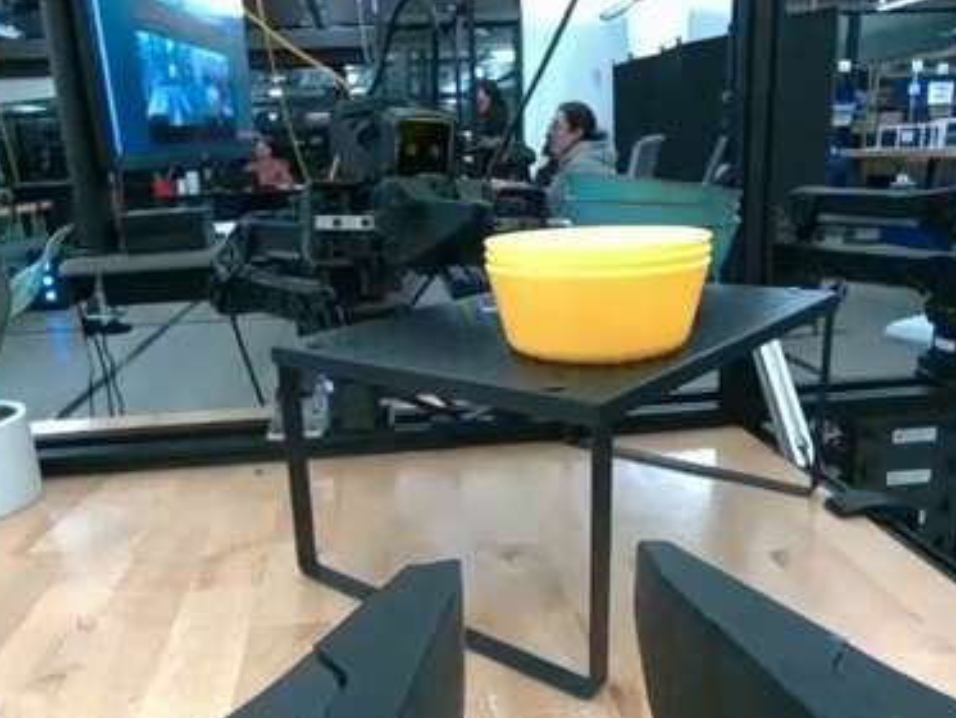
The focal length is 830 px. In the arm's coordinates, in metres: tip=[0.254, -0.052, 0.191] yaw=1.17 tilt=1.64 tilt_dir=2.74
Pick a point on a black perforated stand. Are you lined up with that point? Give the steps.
Black perforated stand: at (436, 352)
Spot straight below the gripper: below the image
Offset right in the image ~ -0.027 m
Offset up in the image ~ 0.349 m
Image right, in the arm's axes = (cos(yaw), sin(yaw)) = (cos(1.17), sin(1.17)) = (0.390, 0.921)
Image up, in the arm's axes = (-sin(yaw), cos(yaw)) = (-0.921, 0.390)
Move = offset right * image right + offset up * image up = -0.027 * (0.390, 0.921) + 0.349 * (-0.921, 0.390) = (-0.332, 0.111) m
New position = tip + move = (0.254, -0.052) + (-0.332, 0.111) = (-0.078, 0.059) m
Distance to move = sqrt((-0.332)**2 + 0.111**2) = 0.350 m
Lined up (within 0.02 m)? 0.350 >= 0.02, so no
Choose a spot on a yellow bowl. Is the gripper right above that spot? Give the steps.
Yellow bowl: at (590, 316)
Spot straight below the gripper: below the image
Offset right in the image ~ 0.051 m
Offset up in the image ~ 0.307 m
Image right, in the arm's axes = (cos(yaw), sin(yaw)) = (cos(1.17), sin(1.17)) = (0.390, 0.921)
Image up, in the arm's axes = (-sin(yaw), cos(yaw)) = (-0.921, 0.390)
Move = offset right * image right + offset up * image up = 0.051 * (0.390, 0.921) + 0.307 * (-0.921, 0.390) = (-0.263, 0.167) m
New position = tip + move = (0.254, -0.052) + (-0.263, 0.167) = (-0.009, 0.115) m
Distance to move = sqrt((-0.263)**2 + 0.167**2) = 0.312 m
Lined up (within 0.02 m)? 0.312 >= 0.02, so no
